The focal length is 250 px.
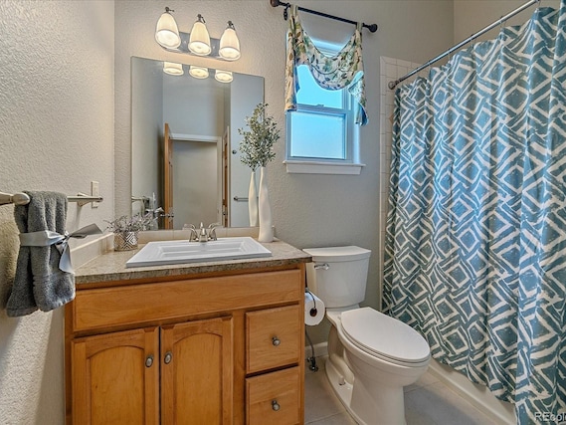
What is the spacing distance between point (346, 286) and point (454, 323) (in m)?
0.64

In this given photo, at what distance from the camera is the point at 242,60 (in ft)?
5.34

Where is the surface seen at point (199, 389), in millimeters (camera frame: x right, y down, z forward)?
(-342, 722, 1034)

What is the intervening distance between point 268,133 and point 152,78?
2.44 ft

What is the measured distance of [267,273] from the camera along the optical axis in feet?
3.66

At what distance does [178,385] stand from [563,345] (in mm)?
1582

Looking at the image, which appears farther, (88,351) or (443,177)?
(443,177)

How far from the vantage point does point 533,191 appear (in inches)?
43.9

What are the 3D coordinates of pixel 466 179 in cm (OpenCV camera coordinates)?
(104, -19, 145)

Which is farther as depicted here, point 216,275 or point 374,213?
point 374,213

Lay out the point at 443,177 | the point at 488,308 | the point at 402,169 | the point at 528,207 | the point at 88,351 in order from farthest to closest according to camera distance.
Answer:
1. the point at 402,169
2. the point at 443,177
3. the point at 488,308
4. the point at 528,207
5. the point at 88,351

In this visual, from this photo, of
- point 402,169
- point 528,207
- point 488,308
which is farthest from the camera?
point 402,169

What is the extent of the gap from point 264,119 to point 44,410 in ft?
5.17

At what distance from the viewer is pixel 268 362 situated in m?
1.13

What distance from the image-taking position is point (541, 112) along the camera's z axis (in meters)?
1.10

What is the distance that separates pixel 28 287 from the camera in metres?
0.58

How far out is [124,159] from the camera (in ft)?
4.74

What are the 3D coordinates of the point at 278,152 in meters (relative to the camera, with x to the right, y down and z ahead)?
(-0.04, -0.41, 1.73)

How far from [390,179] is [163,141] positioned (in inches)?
64.2

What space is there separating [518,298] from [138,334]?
1635 mm

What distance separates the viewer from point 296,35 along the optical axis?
1646mm

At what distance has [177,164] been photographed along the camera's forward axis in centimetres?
155

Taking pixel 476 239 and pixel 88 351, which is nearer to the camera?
pixel 88 351
